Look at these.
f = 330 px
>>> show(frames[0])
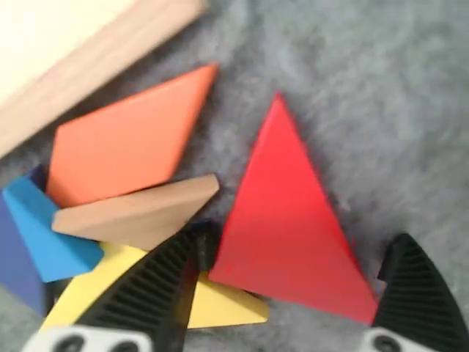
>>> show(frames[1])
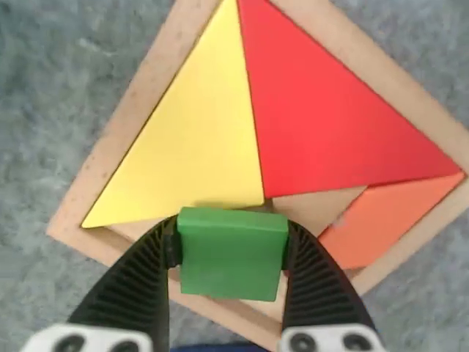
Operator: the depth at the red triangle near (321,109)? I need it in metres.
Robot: Close to 0.110 metres.
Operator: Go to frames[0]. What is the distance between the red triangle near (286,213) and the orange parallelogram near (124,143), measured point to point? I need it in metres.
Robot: It's about 0.052 metres.
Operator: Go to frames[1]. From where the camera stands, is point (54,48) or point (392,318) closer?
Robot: Point (54,48), I think.
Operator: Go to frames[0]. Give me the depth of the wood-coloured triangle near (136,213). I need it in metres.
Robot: Maybe 0.100 metres.
